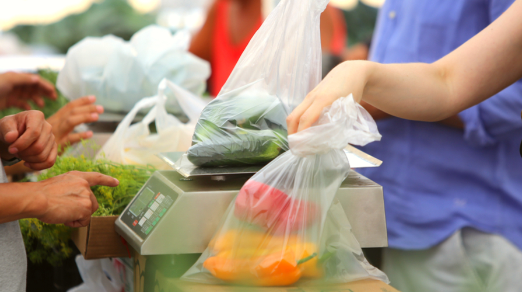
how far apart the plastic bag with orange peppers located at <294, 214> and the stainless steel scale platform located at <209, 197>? 11.2 centimeters
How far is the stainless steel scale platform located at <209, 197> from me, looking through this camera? 75.9 centimeters
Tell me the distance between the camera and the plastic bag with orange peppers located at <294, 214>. 72.1 centimeters
